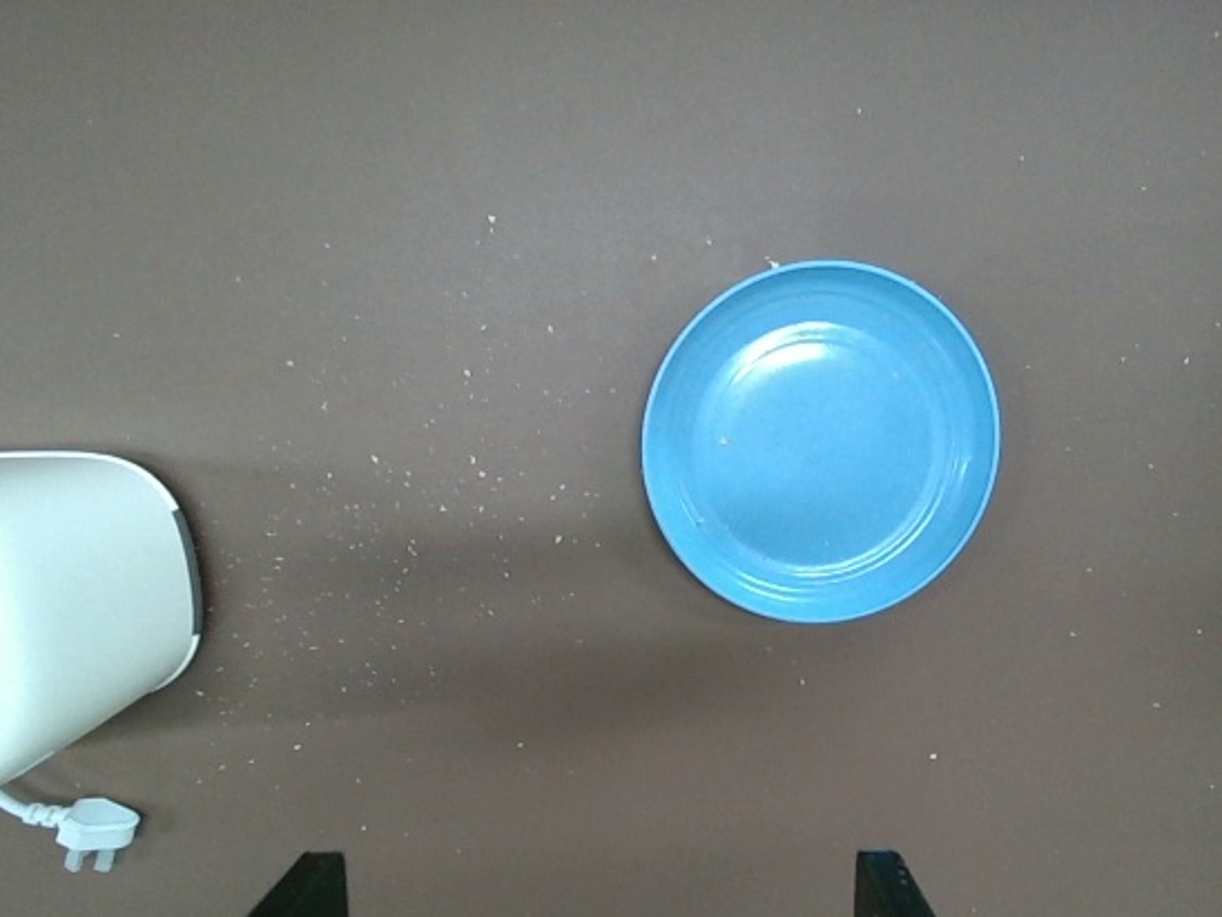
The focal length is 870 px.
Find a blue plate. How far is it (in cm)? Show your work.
Location: (821, 425)
Opposite edges: (820, 262), (820, 621)
Size in pixels = 621 - 262 = 359 px
True size ≈ 19.8 cm
Distance from the camera = focal length × true size / size in pixels = 870 × 19.8 / 359 = 48.0 cm
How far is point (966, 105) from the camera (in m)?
0.471
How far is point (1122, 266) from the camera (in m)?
0.494
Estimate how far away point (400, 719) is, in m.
0.511
